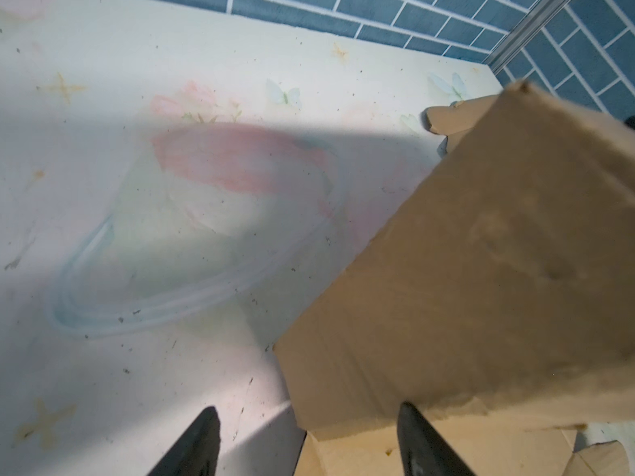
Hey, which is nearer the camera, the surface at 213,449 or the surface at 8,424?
surface at 213,449
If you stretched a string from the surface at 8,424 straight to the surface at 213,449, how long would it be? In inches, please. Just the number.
5.3
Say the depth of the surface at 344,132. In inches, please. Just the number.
13.3
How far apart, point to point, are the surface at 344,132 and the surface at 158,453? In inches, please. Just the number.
12.9
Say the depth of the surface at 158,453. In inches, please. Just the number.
5.6
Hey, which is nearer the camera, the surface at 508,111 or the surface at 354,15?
surface at 508,111
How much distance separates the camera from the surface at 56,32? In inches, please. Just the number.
9.0
